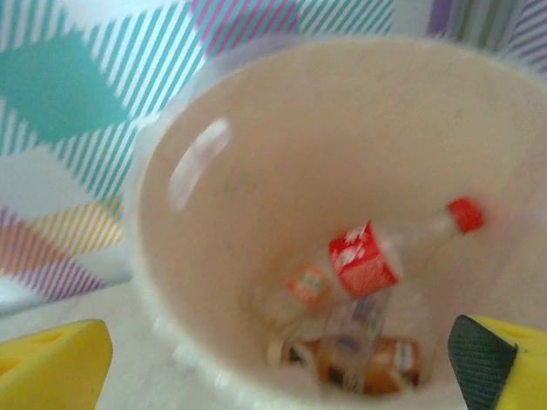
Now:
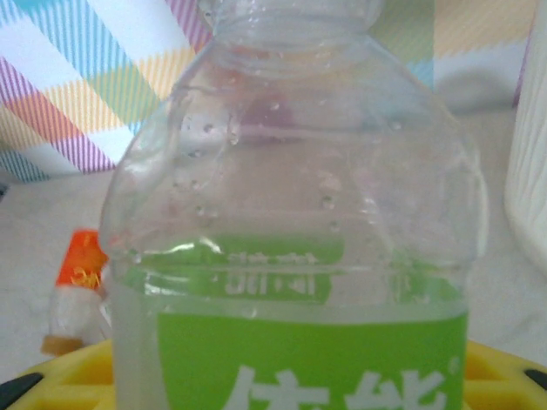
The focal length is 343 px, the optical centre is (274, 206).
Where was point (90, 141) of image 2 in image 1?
out of view
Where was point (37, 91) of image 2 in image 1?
out of view
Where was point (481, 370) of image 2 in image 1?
on the gripper
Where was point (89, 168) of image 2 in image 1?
out of view
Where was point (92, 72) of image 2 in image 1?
out of view
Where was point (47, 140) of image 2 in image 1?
out of view
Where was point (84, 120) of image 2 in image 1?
out of view
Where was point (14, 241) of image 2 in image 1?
out of view
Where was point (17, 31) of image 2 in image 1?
out of view
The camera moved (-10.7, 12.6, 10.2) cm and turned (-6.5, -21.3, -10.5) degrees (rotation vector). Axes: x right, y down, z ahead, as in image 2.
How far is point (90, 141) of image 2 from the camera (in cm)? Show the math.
Same point in image 1: out of view, so can't triangulate
Estimated depth ≈ 57.0 cm
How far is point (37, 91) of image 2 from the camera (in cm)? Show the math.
Same point in image 1: out of view, so can't triangulate
Estimated depth ≈ 49.4 cm
